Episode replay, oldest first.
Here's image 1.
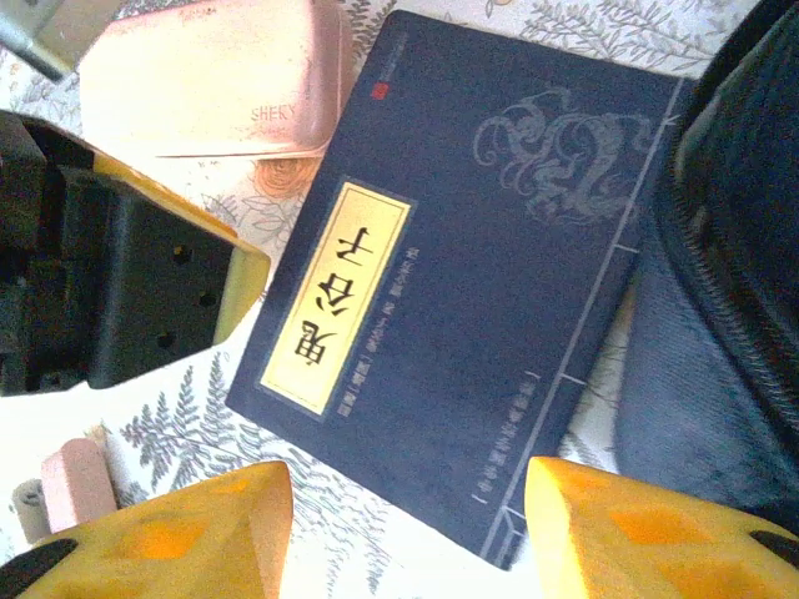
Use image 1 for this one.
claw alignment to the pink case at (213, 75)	8.8 cm to the left; 7.1 cm up
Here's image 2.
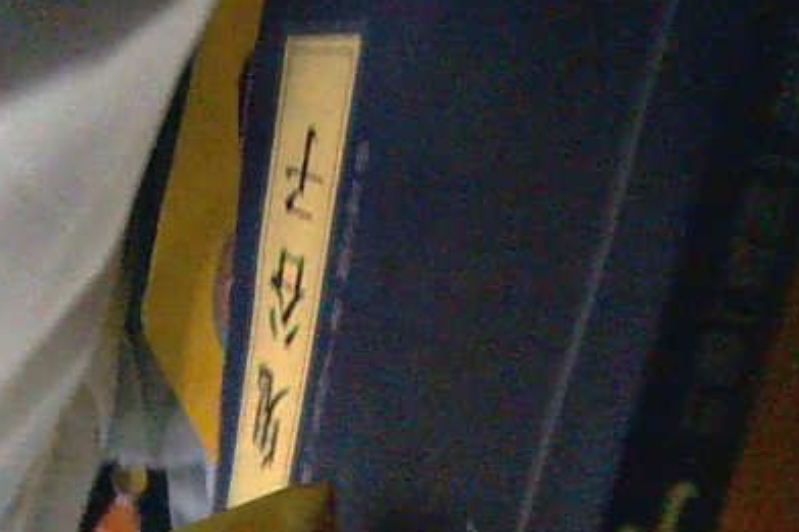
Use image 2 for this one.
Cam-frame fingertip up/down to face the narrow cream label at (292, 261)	up
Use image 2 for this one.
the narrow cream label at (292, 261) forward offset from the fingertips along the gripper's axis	2.9 cm
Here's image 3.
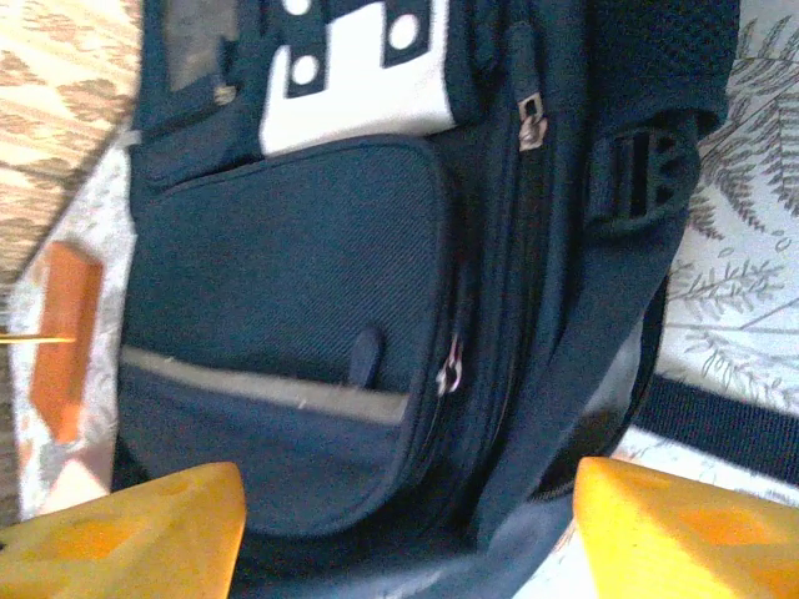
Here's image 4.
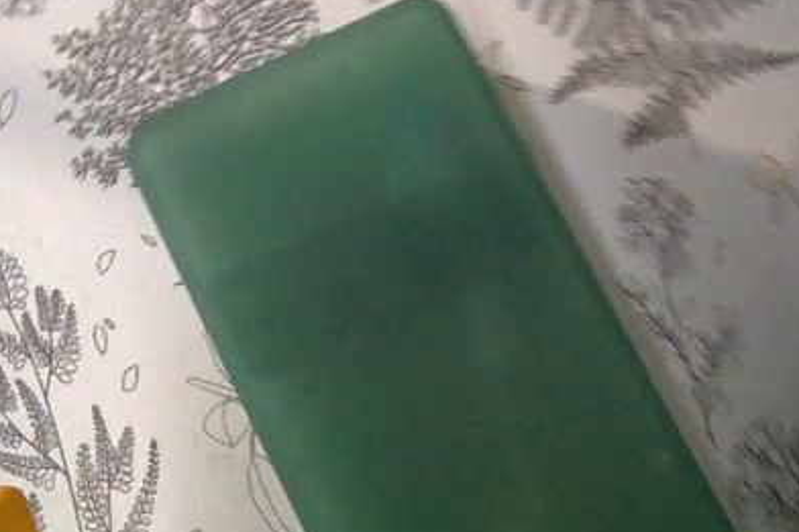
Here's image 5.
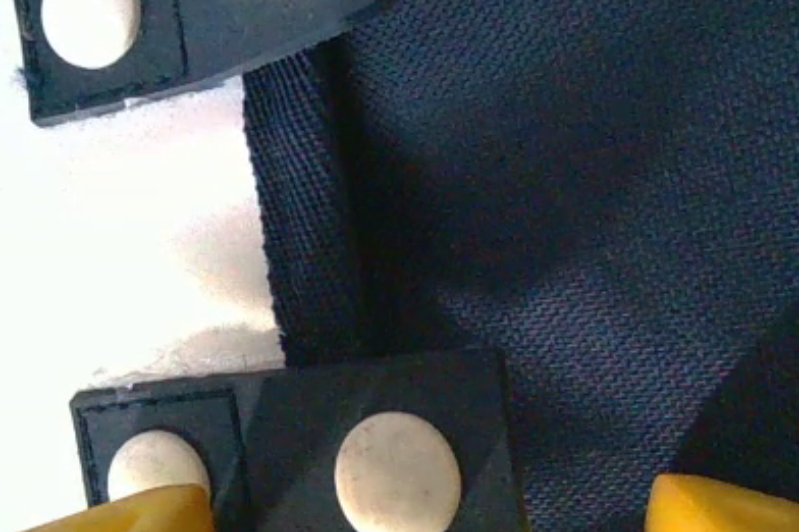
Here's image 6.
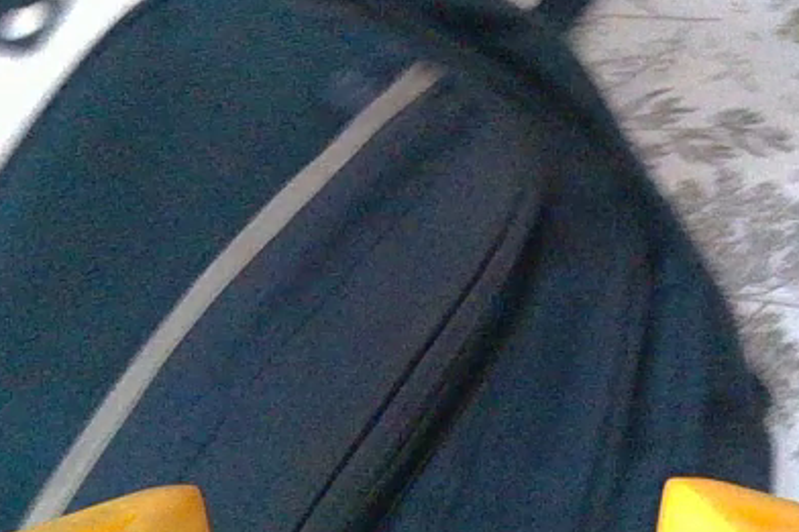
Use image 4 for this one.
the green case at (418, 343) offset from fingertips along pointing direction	5.8 cm
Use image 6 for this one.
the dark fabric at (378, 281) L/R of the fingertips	left
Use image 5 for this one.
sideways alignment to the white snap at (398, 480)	0.4 cm to the left
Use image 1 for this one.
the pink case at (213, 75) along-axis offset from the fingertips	17.9 cm
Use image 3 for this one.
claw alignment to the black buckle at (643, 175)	7.4 cm to the right; 4.3 cm up
